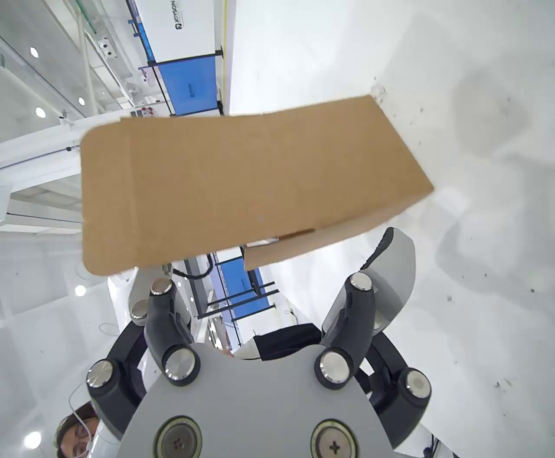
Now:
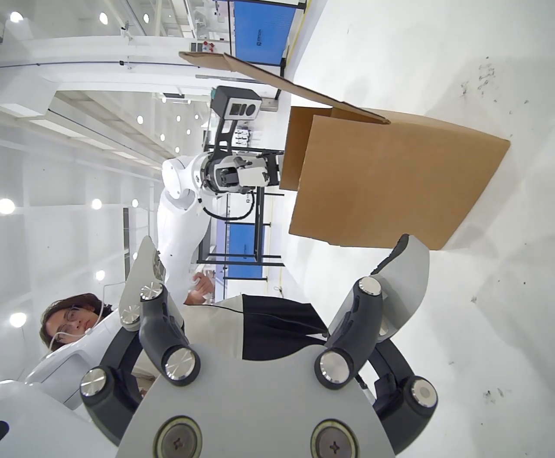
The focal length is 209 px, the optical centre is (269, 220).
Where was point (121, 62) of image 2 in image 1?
[68, 148]
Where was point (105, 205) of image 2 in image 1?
[89, 289]
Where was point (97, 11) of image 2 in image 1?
[33, 108]
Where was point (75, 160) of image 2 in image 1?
[46, 255]
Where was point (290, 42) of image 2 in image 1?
[219, 86]
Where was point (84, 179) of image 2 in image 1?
[61, 271]
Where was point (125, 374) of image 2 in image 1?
on the gripper
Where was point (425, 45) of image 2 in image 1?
[324, 76]
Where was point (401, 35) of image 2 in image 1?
[302, 71]
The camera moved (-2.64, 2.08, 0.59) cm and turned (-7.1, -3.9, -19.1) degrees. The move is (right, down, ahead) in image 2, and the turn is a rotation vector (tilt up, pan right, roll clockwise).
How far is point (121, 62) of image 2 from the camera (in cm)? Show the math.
Match in image 1: (68, 148)
Lens distortion: too large to triangulate
Estimated depth ≈ 276.0 cm
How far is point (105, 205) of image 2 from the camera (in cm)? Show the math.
Match in image 1: (89, 289)
Lens distortion: too large to triangulate
Estimated depth ≈ 413.0 cm
